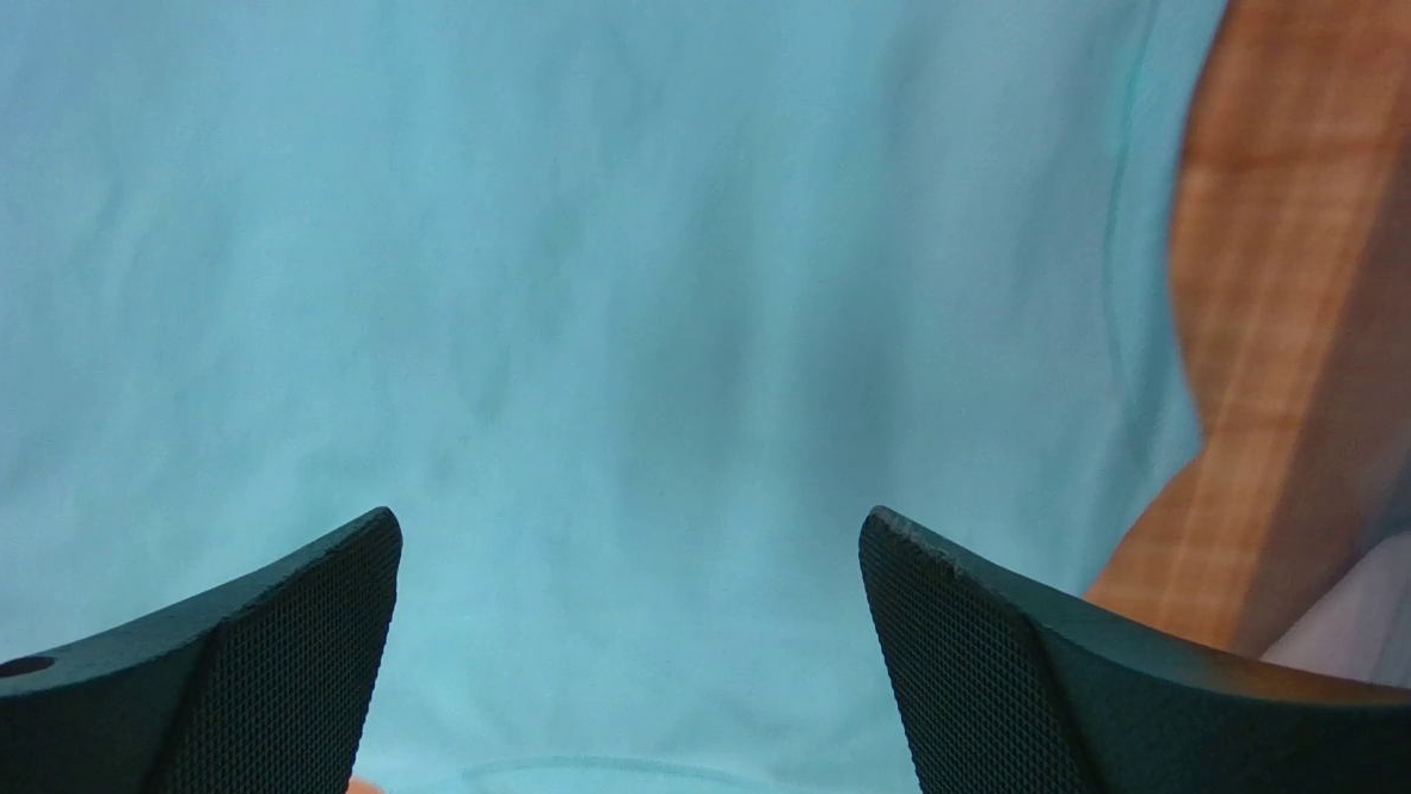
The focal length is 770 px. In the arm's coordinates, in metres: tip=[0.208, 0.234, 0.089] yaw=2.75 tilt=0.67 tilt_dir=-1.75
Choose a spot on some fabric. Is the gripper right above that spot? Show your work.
Fabric: pixel (565, 322)
Going straight down, the gripper lands at: (682, 427)
Offset right in the image ≈ -0.034 m
Offset up in the image ≈ 0.030 m
Image right, in the arm's axes = (cos(yaw), sin(yaw)) = (cos(2.75), sin(2.75)) = (-0.924, 0.382)
Image up, in the arm's axes = (-sin(yaw), cos(yaw)) = (-0.382, -0.924)
Move = offset right × image right + offset up × image up = -0.034 × (-0.924, 0.382) + 0.030 × (-0.382, -0.924) = (0.020, -0.041) m
Goal = tip + move = (0.208, 0.234) + (0.020, -0.041) = (0.228, 0.193) m
Length of the move = √(0.020² + (-0.041)²) = 0.046 m
Lined up (within 0.02 m)? 0.046 ≥ 0.02, so no
